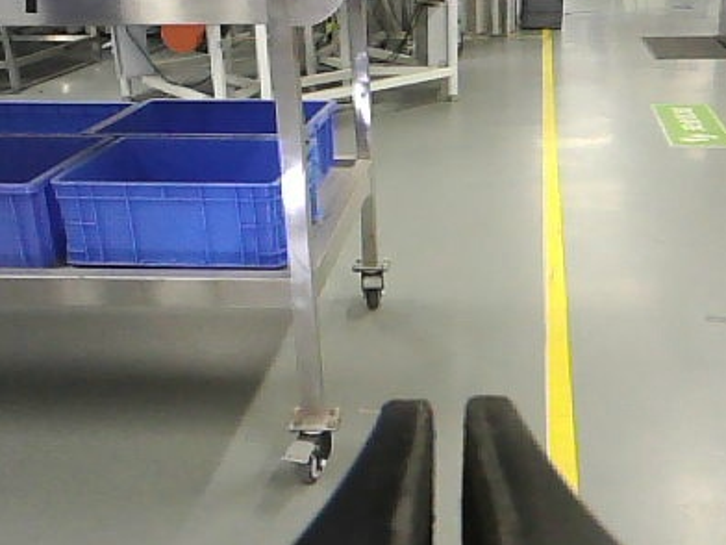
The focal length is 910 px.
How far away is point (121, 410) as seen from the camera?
2.01 metres

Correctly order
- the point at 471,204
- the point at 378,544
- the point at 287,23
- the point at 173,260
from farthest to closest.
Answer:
the point at 471,204
the point at 173,260
the point at 287,23
the point at 378,544

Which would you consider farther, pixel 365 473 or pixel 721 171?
pixel 721 171

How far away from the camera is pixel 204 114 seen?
2.23 meters

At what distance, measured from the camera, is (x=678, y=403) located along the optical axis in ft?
6.19

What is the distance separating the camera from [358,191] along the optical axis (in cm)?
210.2

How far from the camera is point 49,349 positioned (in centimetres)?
228.2

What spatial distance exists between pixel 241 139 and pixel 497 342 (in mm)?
766

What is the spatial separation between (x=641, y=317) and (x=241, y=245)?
1.09m

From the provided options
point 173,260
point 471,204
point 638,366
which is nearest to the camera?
point 173,260

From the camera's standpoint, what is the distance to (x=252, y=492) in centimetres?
171.6

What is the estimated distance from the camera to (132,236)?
1.70 metres

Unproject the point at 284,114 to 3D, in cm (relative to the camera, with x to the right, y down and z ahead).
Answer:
(-12.6, -25.4, 147.8)

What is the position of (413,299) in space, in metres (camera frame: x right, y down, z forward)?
(0.135, 0.071, 2.427)

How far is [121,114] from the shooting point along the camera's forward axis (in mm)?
2181

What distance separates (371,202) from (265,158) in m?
0.46

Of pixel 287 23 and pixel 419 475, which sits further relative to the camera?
pixel 287 23

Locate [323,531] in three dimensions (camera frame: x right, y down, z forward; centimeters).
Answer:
(-0.3, 2.3, 8.4)

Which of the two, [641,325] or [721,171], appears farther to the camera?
[721,171]

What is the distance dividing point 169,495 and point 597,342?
1024 mm

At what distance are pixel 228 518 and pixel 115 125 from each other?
93.6cm

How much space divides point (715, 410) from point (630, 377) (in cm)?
20.3

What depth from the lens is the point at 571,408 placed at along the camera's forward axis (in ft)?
6.23
